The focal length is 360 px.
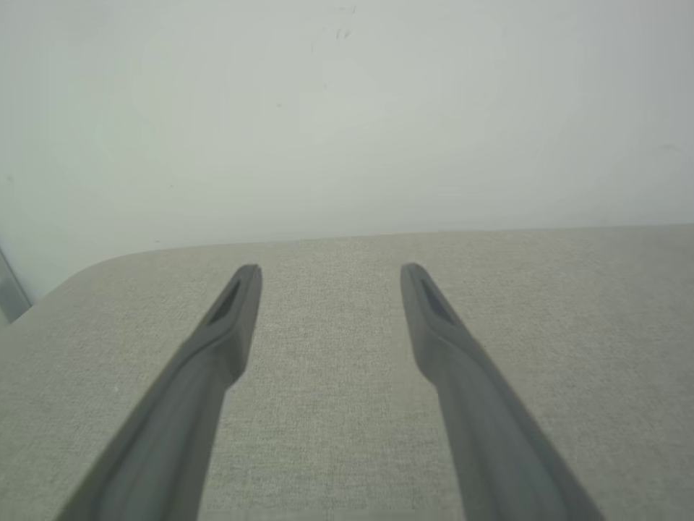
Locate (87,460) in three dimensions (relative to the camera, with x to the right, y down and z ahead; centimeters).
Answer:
(-16.5, 12.7, 21.8)

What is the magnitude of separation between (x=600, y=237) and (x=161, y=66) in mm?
661

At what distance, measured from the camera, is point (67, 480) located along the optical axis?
208 mm

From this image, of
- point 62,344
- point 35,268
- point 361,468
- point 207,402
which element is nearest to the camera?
point 207,402

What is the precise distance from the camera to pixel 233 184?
612 millimetres

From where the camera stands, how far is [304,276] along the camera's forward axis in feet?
1.268

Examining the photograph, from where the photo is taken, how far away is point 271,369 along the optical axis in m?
0.271

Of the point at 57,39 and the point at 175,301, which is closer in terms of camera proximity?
the point at 175,301

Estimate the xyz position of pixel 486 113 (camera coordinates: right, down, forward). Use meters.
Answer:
(0.223, -0.234, 0.552)

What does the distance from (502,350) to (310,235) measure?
44.3 cm

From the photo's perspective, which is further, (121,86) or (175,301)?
(121,86)

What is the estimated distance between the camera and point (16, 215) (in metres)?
0.650

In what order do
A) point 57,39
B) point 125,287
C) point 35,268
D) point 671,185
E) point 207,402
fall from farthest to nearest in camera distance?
point 35,268, point 671,185, point 57,39, point 125,287, point 207,402

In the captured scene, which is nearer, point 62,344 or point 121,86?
point 62,344

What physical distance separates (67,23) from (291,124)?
36.2cm

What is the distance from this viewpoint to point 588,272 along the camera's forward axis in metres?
0.357

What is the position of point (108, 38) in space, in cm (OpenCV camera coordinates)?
(-35.8, -33.4, 50.2)

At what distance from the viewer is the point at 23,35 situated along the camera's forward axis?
497 millimetres

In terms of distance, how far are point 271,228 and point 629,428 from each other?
564 mm

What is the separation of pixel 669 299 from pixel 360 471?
0.312 meters

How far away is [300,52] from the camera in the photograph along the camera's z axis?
0.513 metres

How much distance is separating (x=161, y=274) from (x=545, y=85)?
0.613 m

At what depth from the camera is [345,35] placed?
0.502m
